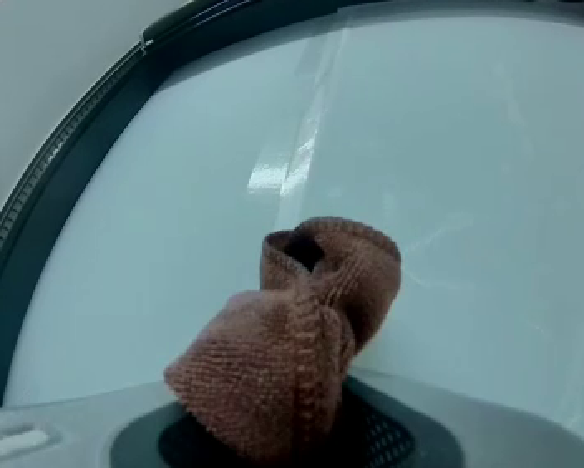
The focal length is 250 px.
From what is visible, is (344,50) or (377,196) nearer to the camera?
(377,196)

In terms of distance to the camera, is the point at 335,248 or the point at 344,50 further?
the point at 344,50

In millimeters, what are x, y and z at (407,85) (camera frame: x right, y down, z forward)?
(100, -129, 188)

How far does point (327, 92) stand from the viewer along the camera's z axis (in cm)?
22.0

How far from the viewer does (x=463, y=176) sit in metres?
0.132

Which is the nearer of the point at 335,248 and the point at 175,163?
the point at 335,248

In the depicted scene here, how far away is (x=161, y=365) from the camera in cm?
14.6

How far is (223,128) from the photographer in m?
0.255

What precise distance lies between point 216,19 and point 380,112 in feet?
1.294

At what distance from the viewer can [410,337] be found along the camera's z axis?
0.106 metres

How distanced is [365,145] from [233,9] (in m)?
0.390

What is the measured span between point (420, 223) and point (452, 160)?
0.171ft

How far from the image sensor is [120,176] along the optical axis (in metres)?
0.308

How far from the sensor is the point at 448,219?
0.409 ft

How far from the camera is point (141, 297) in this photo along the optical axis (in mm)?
181

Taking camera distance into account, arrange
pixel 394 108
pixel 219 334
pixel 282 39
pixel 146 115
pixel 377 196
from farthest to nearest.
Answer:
1. pixel 146 115
2. pixel 282 39
3. pixel 394 108
4. pixel 377 196
5. pixel 219 334

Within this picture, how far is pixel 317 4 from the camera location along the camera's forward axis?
321 mm

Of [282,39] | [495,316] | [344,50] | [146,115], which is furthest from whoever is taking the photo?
[146,115]

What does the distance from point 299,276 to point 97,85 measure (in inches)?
23.11

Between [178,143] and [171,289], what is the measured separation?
0.192 m

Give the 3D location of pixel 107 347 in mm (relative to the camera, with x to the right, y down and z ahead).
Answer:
(-155, 95, 171)

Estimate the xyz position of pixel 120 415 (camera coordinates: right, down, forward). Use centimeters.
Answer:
(-4.4, 4.6, 4.8)

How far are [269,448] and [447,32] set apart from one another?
0.372 meters
